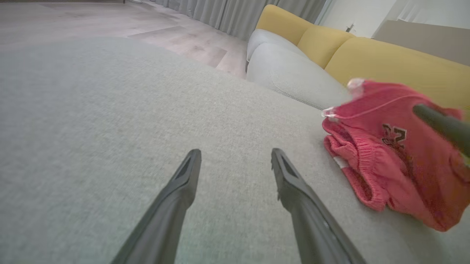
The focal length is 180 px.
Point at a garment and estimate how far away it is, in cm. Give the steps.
Location: (382, 161)
Opposite edges: (379, 210), (417, 92)
Size in pixels = √((417 - 379)² + (210 - 92)²) = 124 px
Actual size ≈ 13.9 cm
Distance from the camera = focal length × actual size / size in pixels = 180 × 13.9 / 124 = 20.2 cm
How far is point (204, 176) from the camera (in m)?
0.165
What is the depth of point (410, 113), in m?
0.198
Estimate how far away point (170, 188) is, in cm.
7.7
